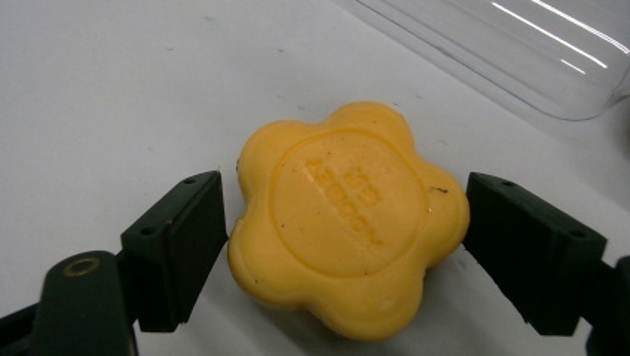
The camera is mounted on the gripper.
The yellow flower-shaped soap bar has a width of 58 millimetres.
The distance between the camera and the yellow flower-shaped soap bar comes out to 77 millimetres.
